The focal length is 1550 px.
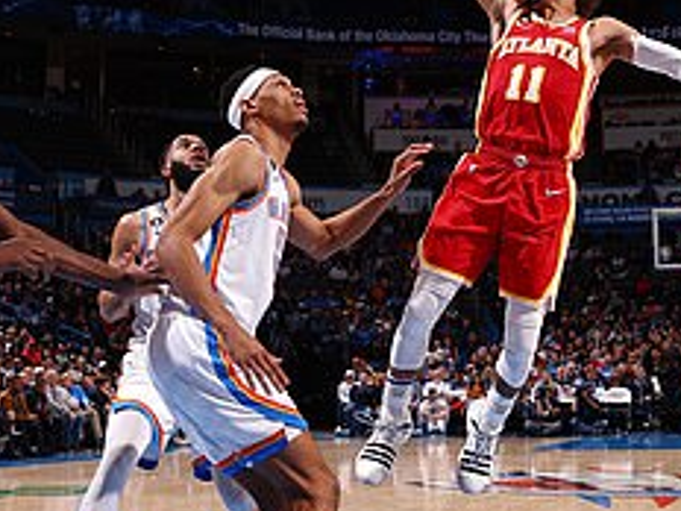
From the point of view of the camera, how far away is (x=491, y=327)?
32.9 m

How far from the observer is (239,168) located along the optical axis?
551 cm

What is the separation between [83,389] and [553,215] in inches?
673

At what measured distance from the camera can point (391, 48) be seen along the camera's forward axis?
36.5 metres

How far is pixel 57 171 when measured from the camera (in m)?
33.7

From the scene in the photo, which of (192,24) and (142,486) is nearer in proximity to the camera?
(142,486)

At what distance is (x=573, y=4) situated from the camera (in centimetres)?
682

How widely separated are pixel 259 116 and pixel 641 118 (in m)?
33.2

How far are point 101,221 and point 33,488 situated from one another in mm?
17020

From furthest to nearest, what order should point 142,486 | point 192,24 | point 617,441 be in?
point 192,24 > point 617,441 > point 142,486

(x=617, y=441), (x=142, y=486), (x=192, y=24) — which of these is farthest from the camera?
(x=192, y=24)

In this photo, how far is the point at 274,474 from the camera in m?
5.57

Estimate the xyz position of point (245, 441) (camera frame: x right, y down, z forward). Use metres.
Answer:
(-0.33, 0.65, 5.54)

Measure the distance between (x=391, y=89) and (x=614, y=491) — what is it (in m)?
25.3

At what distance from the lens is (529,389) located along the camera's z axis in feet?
86.0

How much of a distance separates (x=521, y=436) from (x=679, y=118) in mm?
14316

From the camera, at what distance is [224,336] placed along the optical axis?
5.22 metres

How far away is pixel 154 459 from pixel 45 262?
359 cm

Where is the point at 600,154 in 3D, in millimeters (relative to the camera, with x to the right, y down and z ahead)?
(6481, -2521, 38164)

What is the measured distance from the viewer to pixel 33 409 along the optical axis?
21900 millimetres

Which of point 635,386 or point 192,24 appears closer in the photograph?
point 635,386

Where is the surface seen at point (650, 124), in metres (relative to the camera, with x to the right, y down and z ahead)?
(7.67, -3.23, 37.79)
